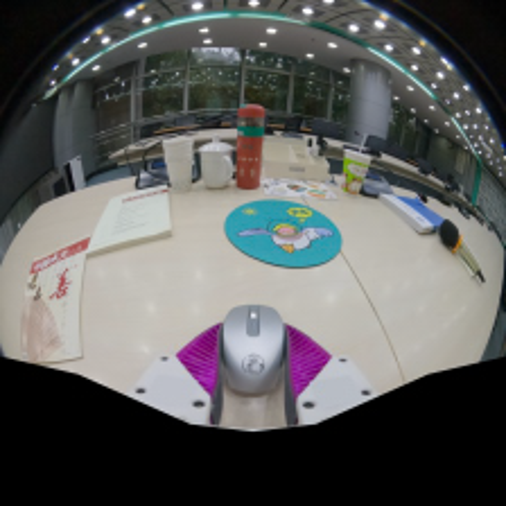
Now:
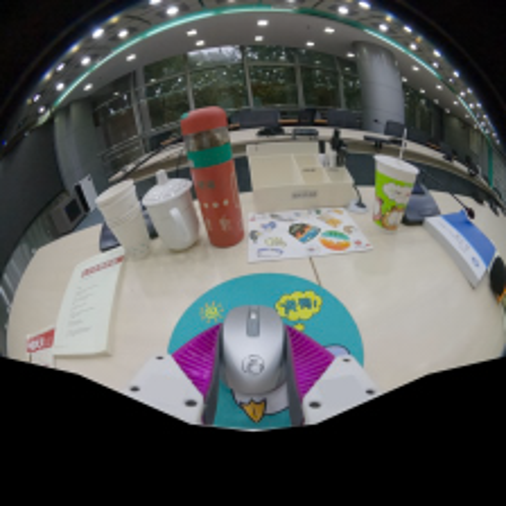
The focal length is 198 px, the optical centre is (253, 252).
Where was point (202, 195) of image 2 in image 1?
[242, 153]
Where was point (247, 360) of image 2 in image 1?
moved
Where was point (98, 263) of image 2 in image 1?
[140, 193]
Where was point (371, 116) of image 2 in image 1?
[354, 129]
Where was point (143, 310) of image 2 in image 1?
[196, 213]
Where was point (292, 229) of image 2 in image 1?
[289, 186]
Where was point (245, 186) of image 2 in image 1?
hidden
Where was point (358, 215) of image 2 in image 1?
[331, 186]
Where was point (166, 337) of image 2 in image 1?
[220, 222]
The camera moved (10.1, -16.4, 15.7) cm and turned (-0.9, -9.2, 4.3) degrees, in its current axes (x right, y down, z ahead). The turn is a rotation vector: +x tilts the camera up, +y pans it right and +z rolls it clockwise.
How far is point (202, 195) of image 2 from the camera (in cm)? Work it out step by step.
Same point in image 1: (242, 153)
Lens distortion: too large to triangulate
Depth: about 27.3 cm
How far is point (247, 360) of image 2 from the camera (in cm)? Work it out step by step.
Same point in image 1: it moved, so can't triangulate
Depth: about 12.0 cm
